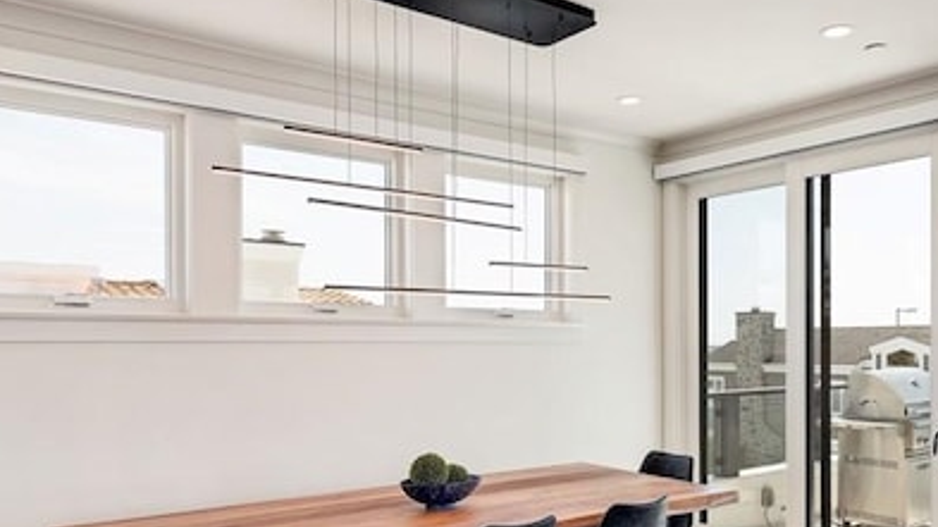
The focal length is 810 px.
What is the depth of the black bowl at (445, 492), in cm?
300.0
